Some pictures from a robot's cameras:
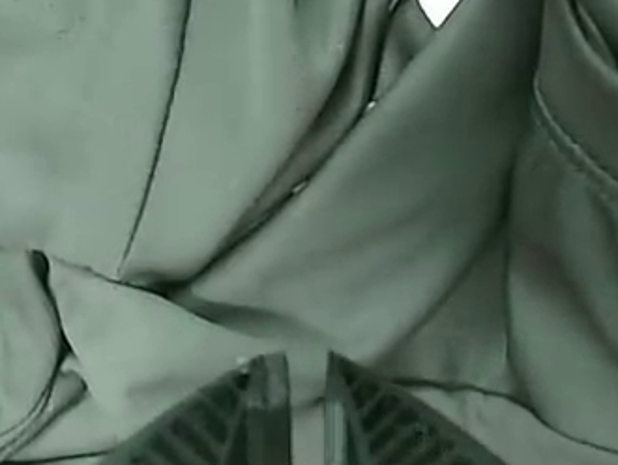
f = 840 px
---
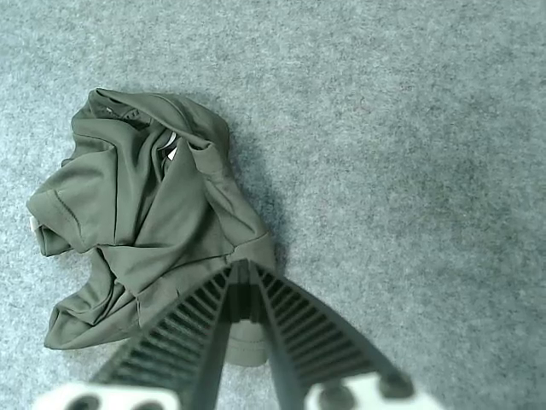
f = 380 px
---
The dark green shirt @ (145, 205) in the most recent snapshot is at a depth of 288 mm.
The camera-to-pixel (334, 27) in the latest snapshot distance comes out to 321 mm.
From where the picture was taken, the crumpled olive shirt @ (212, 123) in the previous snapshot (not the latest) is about 152 mm away.
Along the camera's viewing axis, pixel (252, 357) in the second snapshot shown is 283 mm out.
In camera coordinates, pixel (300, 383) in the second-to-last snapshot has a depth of 172 mm.
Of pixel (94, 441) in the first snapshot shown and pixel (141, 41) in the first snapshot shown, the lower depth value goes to pixel (141, 41) in the first snapshot shown.
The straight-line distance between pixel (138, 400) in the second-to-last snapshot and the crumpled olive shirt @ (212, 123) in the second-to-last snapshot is 59 mm.
